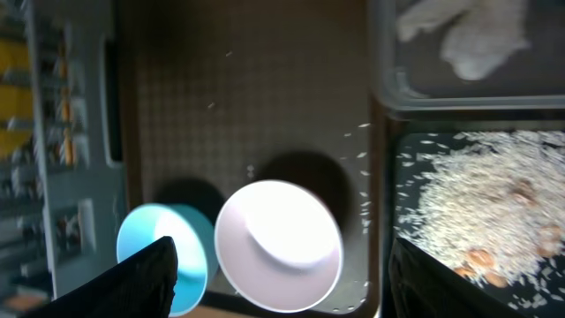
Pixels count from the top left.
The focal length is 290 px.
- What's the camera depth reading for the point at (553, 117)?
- 213 mm
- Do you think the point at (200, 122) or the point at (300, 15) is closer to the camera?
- the point at (300, 15)
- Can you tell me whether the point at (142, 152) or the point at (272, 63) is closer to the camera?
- the point at (272, 63)
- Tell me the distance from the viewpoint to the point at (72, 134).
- 299 mm
